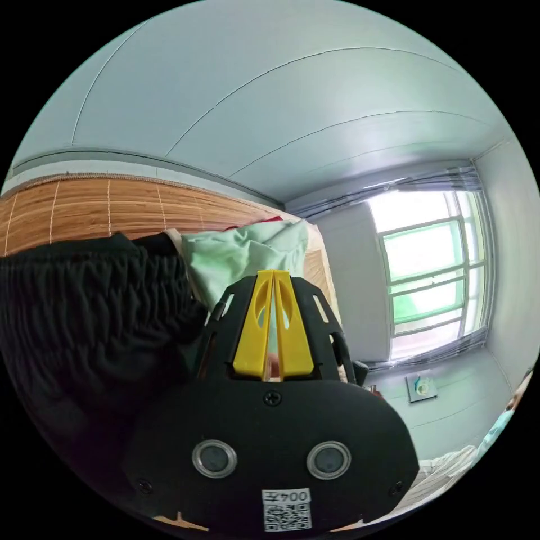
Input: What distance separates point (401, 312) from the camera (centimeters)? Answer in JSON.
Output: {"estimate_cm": 208.7}
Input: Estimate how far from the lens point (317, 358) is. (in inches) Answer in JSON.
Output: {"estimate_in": 2.6}
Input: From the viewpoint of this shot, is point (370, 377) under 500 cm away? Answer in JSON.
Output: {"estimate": true}
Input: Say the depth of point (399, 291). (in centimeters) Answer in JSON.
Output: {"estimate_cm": 201.6}
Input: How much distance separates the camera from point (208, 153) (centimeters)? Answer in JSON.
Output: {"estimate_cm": 100.5}
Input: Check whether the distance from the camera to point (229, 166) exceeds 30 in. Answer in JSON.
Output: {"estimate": true}
